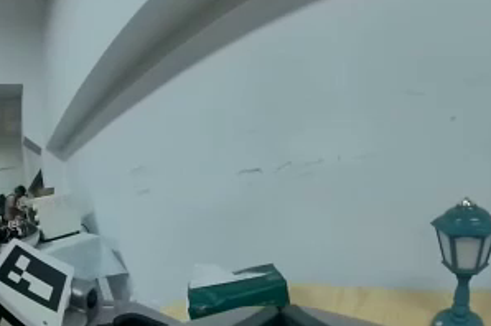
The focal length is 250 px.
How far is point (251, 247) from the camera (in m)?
0.662
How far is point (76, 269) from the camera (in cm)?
100.6
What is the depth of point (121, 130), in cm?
98.9
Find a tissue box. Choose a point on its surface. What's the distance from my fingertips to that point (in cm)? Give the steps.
Where the fingertips would meet: pixel (264, 299), depth: about 10.7 cm
Tissue box: pixel (266, 288), depth: about 35.9 cm
Forward = object depth - fingertip depth = 35.9 - 10.7 = 25.2 cm
Right of the fingertips: about -1.3 cm
Down from the fingertips: about 10.7 cm
Straight-line distance = sqrt(forward^2 + right^2 + down^2) = sqrt(25.2^2 + (-1.3)^2 + 10.7^2) = 27.4 cm
